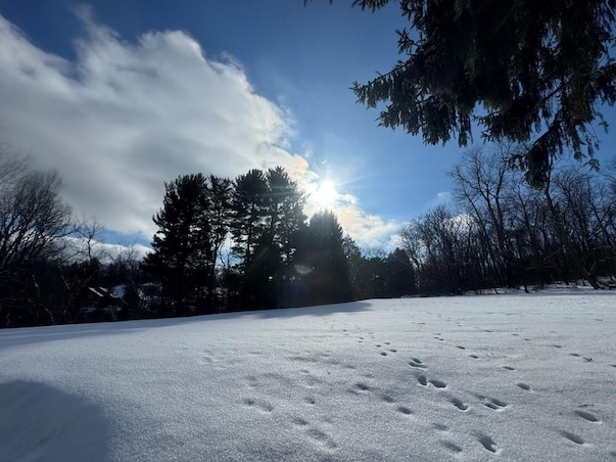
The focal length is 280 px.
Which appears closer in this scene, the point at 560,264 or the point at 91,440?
the point at 91,440

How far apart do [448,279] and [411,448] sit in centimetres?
3231

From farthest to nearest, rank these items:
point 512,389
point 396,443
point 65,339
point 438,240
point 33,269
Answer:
point 438,240, point 33,269, point 65,339, point 512,389, point 396,443

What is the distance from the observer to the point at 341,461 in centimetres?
167

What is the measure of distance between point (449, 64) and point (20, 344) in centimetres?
795

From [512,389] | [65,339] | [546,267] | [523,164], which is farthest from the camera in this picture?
[546,267]

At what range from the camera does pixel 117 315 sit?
20227 millimetres

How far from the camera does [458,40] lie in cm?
283

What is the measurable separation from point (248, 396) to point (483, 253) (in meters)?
33.5

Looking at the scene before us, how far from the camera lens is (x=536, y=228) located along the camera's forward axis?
1013 inches

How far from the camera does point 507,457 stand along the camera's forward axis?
167 cm

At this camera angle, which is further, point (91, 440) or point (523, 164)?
point (523, 164)

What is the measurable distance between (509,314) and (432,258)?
31.7m

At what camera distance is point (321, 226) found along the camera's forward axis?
21517mm

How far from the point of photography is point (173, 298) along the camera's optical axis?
68.1 feet

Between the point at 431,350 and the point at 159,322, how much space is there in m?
8.73

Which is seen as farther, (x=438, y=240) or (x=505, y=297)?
(x=438, y=240)

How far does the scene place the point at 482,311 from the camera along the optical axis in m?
7.30

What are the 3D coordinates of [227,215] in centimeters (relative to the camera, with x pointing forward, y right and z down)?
(2465, -708, -137)

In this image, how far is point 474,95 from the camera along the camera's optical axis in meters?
3.46

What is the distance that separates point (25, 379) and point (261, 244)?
1815 centimetres

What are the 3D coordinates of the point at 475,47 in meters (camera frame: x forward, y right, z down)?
(2.86, 1.74, -1.90)

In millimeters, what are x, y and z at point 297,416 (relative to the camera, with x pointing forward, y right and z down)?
(2131, -77, 1429)
